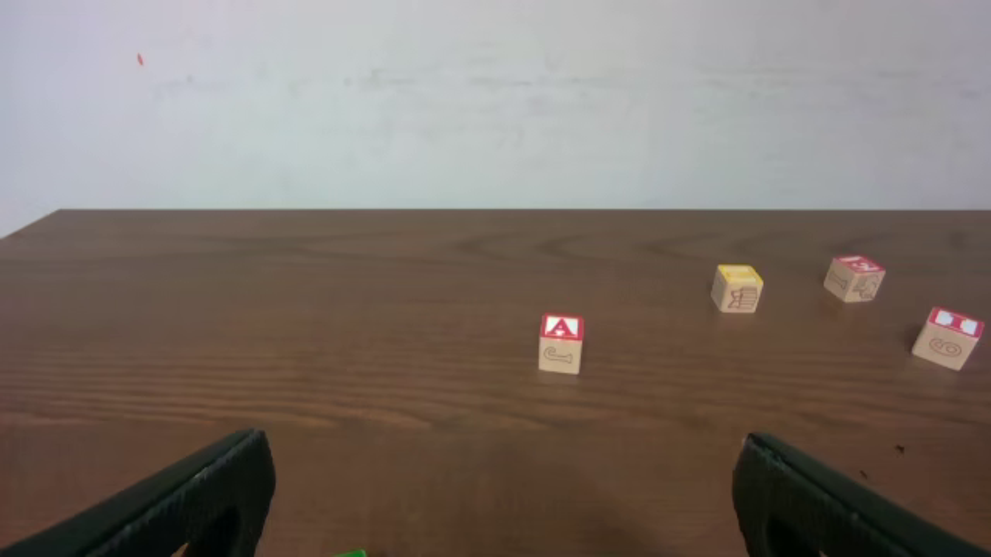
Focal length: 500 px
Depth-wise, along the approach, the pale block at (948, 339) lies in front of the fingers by 9.1 inches.
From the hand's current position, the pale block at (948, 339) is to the right.
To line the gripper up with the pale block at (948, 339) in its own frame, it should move 12.7 inches right and 4.9 inches down.
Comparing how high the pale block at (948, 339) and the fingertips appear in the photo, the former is higher.
